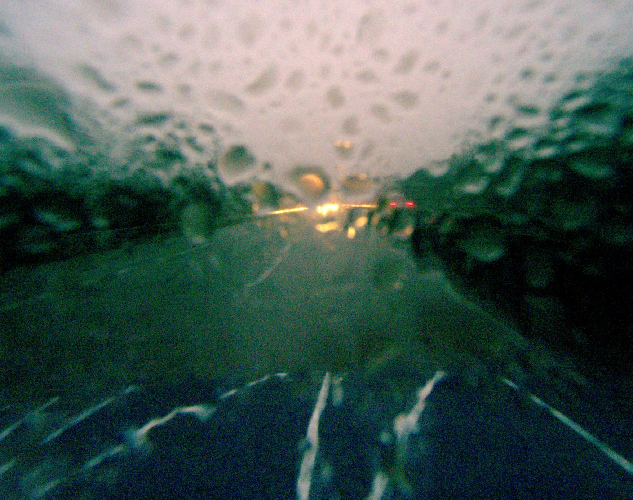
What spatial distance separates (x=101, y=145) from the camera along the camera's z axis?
3900cm

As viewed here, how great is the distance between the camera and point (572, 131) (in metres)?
41.6

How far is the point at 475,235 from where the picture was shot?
8.41 m

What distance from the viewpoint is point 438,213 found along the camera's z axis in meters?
12.6

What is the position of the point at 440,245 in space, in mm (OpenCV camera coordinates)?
(4072, -170, 10690)

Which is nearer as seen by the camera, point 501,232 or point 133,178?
point 501,232

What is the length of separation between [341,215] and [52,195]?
40.6 metres

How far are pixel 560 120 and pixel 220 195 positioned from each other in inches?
2348

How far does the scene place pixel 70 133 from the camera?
35724 mm

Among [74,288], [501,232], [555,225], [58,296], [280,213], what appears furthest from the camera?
[280,213]

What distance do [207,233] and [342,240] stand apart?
49.3ft

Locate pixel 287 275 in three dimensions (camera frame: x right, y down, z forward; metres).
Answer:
(-0.66, 0.56, 7.78)

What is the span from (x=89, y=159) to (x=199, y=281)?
38304 millimetres

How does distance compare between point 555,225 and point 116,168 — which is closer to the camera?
point 555,225

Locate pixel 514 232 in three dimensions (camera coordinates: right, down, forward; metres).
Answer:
(4.13, -0.37, 6.68)

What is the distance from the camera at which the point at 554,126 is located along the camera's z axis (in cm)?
4334

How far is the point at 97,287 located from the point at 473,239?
30.3 ft

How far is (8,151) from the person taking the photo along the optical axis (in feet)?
123

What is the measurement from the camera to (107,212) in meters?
42.5

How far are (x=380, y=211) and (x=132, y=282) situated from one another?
71.1ft

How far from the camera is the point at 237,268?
9.13 meters

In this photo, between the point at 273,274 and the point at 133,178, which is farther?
the point at 133,178

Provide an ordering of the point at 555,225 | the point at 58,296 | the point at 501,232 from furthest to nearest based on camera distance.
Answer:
1. the point at 501,232
2. the point at 58,296
3. the point at 555,225
